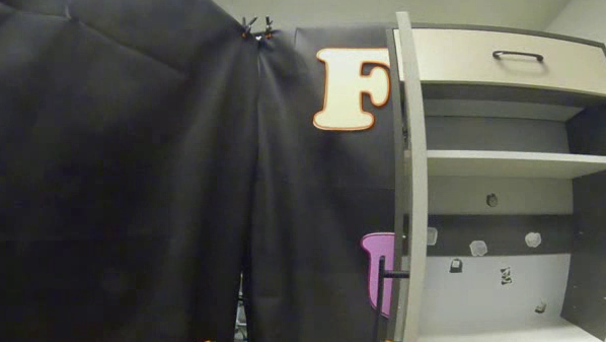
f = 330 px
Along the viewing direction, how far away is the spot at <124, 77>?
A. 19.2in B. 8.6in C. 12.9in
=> A
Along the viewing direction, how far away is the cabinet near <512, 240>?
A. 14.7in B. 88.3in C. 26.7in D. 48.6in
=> C
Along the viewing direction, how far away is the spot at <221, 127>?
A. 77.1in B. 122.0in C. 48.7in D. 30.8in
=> D
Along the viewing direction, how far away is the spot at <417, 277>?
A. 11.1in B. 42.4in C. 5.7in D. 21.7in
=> A
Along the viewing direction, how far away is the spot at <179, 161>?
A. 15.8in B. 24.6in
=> B
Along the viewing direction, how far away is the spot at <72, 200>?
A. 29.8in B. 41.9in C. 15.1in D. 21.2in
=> C
